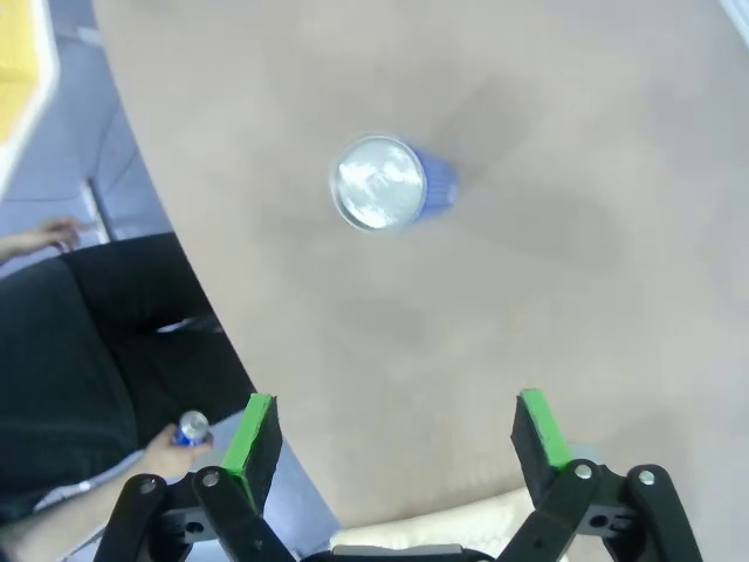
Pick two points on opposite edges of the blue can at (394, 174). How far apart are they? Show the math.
Actual size ≈ 4.6 cm
Opposite edges: (394, 137), (394, 228)
Size in pixels = 228 − 137 = 91 px
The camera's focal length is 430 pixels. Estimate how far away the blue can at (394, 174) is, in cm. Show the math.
Distance from the camera = focal length × actual size ÷ size in pixels = 430 × 4.6 ÷ 91 = 21.7 cm
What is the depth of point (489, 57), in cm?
29.4
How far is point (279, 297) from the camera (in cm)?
40.5
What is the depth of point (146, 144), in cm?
42.3
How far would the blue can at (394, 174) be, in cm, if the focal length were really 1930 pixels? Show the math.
Distance from the camera = focal length × actual size ÷ size in pixels = 1930 × 4.6 ÷ 91 = 97.6 cm
